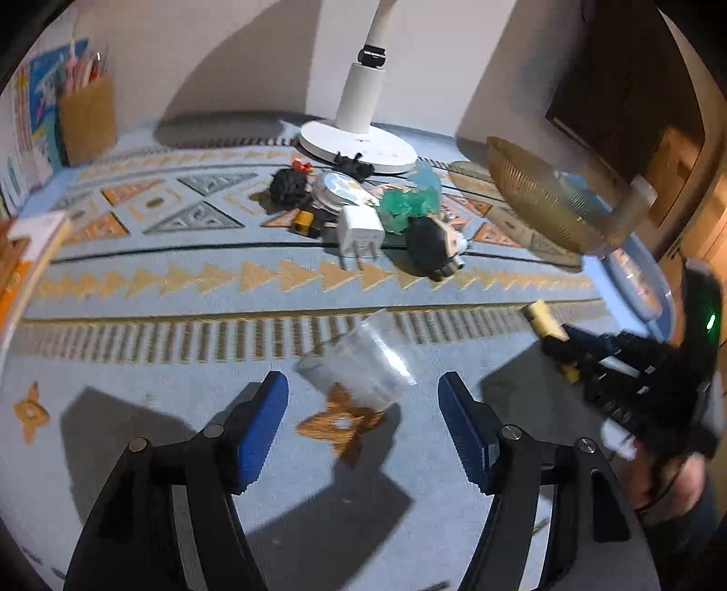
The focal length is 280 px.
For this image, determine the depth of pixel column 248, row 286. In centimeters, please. ~16 centimeters.
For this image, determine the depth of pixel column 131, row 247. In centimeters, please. ~15 centimeters.
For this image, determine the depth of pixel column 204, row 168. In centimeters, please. ~23 centimeters.
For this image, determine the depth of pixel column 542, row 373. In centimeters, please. ~18 centimeters.
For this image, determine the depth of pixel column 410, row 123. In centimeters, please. ~40 centimeters.
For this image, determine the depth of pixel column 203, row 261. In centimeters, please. ~16 centimeters.
